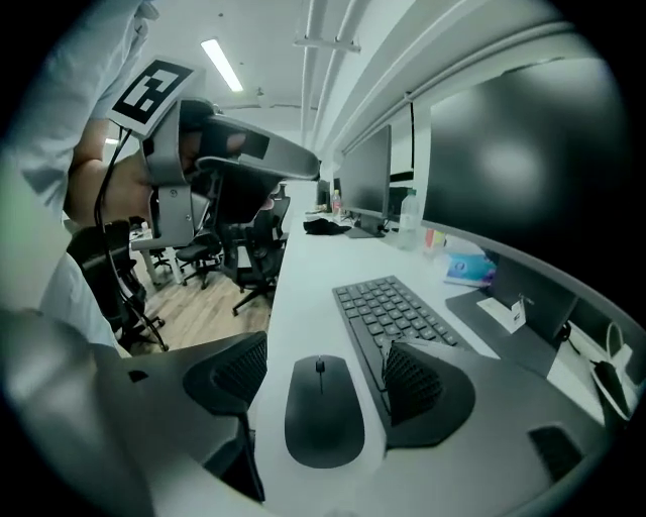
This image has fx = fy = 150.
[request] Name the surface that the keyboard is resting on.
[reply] The white desk
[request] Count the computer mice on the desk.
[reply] There is one computer mouse on the desk.
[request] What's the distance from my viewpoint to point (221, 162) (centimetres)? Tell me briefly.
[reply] It's roughly 9.4 centimeters from the lens.
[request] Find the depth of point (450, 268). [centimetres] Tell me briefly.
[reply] The camera is 28.0 centimeters from point (450, 268).
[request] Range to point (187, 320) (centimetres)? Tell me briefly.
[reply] Point (187, 320) sits about 108.7 centimeters away.
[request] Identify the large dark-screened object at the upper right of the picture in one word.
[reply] Monitor
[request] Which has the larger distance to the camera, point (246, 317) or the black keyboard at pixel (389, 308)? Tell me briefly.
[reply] Point (246, 317) sits farther back.
